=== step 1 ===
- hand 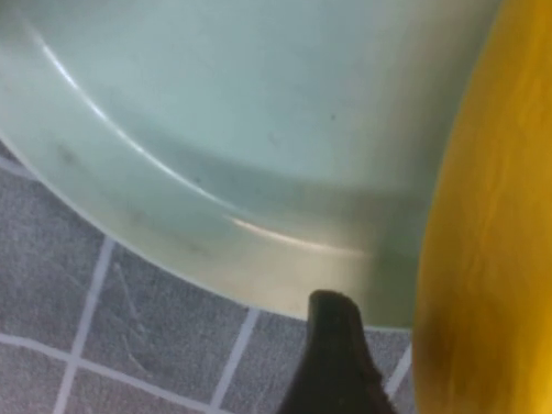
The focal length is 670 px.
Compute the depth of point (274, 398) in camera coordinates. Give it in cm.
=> 7.6 cm
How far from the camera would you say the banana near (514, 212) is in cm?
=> 10.2 cm
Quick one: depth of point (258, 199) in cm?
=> 15.7 cm
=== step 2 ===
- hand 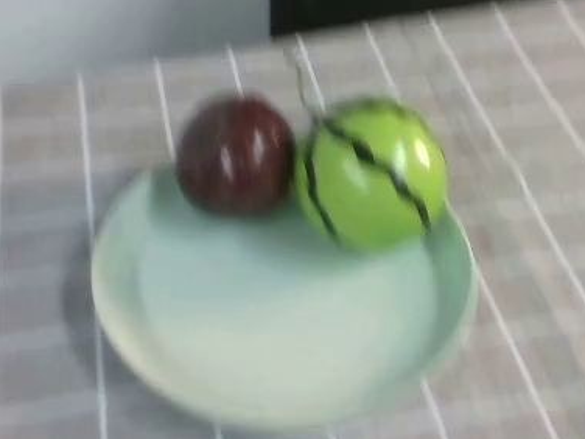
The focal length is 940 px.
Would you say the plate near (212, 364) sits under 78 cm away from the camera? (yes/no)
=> Yes
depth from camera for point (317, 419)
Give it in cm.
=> 41.7 cm
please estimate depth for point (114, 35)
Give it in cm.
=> 97.9 cm
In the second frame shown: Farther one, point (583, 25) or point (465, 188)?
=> Point (583, 25)
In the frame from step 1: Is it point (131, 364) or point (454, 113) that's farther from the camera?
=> Point (131, 364)
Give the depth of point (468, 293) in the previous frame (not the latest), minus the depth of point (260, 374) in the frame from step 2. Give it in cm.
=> -33.3 cm
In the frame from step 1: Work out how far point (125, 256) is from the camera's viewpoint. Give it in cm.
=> 17.3 cm
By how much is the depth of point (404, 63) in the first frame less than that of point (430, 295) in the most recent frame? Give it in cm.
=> 33.6 cm
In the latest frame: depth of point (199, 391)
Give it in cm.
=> 43.4 cm
